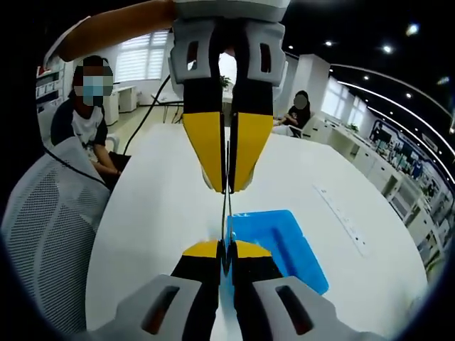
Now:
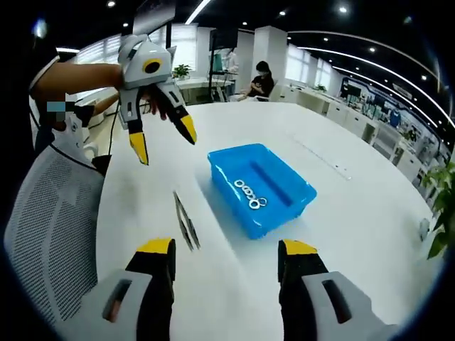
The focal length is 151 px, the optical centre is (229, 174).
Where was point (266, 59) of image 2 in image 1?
[307, 89]
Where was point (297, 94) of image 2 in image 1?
[330, 131]
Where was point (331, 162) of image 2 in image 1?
[352, 232]
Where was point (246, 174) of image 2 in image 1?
[264, 240]
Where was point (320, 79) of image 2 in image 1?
[354, 117]
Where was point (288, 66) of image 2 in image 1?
[325, 99]
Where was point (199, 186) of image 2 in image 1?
hidden
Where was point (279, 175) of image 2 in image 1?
[298, 252]
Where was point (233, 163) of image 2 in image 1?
[254, 227]
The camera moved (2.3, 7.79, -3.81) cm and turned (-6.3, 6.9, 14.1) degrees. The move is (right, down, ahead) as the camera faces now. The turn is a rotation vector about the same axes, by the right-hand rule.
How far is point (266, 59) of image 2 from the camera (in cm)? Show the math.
Same point in image 1: (307, 89)
Lens distortion: too large to triangulate
Depth by eye ≈ 320.6 cm
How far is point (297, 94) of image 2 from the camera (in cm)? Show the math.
Same point in image 1: (330, 131)
Lens distortion: too large to triangulate
Depth by eye ≈ 256.3 cm
